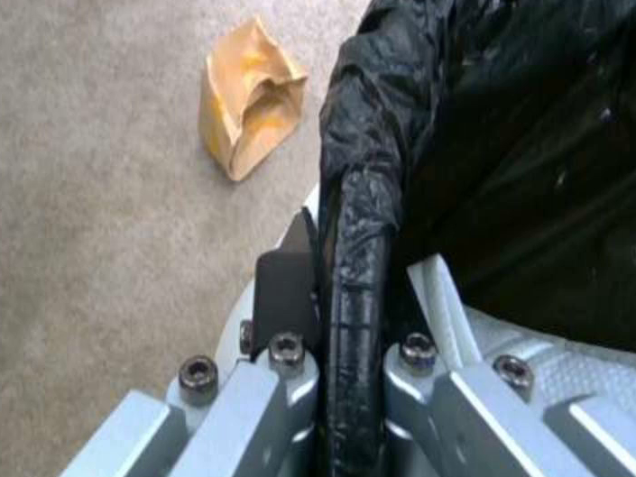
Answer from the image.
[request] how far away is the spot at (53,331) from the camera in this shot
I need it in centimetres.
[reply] ~41.8 cm.
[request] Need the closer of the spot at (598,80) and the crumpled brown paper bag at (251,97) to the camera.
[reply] The spot at (598,80).
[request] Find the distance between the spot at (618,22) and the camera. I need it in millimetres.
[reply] ~169 mm.
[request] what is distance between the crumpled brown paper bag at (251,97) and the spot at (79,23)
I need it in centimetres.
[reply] ~25.7 cm.
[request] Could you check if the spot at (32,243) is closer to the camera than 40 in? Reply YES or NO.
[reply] YES.
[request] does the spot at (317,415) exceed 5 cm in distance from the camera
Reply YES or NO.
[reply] YES.
